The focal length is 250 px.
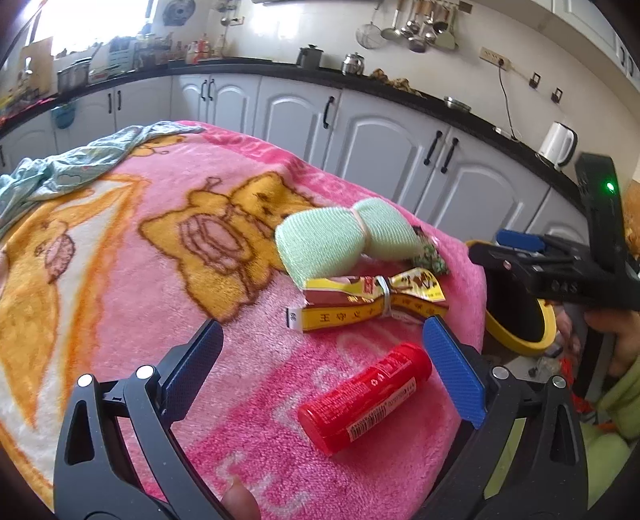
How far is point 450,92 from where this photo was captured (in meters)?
0.93

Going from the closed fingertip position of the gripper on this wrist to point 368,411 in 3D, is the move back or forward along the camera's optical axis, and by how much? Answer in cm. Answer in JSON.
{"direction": "back", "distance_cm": 1.9}

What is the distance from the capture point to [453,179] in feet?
2.31

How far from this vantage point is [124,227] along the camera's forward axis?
0.21 metres

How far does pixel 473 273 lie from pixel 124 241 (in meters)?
0.41

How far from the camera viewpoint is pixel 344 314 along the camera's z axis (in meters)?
0.17

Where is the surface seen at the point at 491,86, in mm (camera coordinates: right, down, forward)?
(865, -842, 787)

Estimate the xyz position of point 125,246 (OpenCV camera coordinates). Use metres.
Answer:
(-0.193, -0.008, 0.189)

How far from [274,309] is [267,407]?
0.250 ft

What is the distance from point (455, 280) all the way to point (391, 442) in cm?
19.4

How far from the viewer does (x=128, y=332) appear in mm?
132

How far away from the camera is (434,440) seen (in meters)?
0.12

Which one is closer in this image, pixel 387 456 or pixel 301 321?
pixel 387 456

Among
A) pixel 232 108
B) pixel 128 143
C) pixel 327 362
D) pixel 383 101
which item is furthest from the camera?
pixel 232 108

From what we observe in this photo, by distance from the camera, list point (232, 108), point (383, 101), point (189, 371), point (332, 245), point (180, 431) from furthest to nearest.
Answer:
point (232, 108) > point (383, 101) > point (332, 245) > point (180, 431) > point (189, 371)

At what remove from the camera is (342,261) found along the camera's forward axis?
199 mm

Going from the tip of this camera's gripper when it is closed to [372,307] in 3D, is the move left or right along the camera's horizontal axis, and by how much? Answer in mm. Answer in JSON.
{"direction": "right", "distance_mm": 39}

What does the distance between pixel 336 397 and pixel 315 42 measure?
171.1 cm

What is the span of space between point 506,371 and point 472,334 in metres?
0.16

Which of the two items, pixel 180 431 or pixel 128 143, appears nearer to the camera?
pixel 180 431

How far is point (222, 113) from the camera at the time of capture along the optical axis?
3.500 ft

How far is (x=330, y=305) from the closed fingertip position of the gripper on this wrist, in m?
0.04

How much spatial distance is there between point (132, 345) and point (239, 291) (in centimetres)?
9.7

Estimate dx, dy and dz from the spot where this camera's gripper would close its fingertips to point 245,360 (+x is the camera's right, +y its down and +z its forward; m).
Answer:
(-0.048, 0.035, 0.016)

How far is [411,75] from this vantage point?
3.232 feet

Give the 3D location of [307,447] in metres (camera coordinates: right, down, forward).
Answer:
(-0.007, 0.112, 0.111)

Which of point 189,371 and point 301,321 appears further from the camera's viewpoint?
point 301,321
